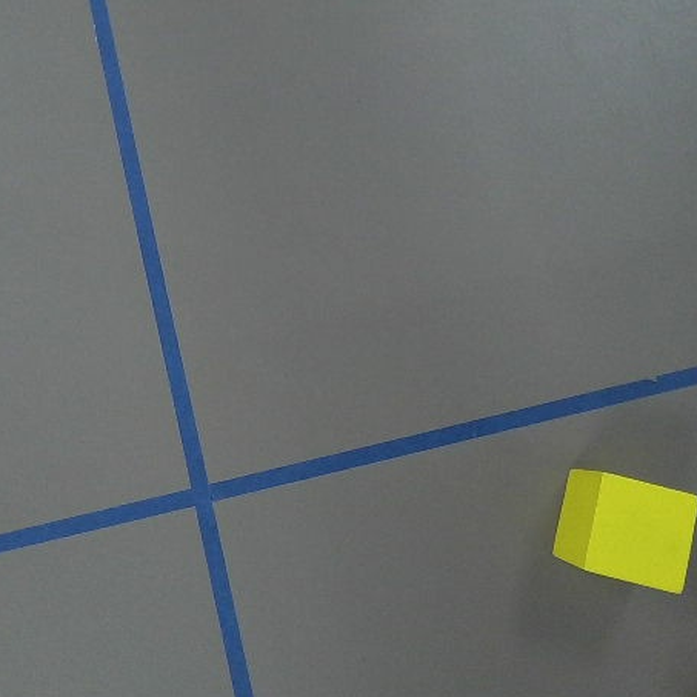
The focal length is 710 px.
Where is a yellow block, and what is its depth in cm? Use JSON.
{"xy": [625, 528], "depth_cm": 35.5}
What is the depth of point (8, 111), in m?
0.441
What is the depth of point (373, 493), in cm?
40.8
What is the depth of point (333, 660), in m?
0.397
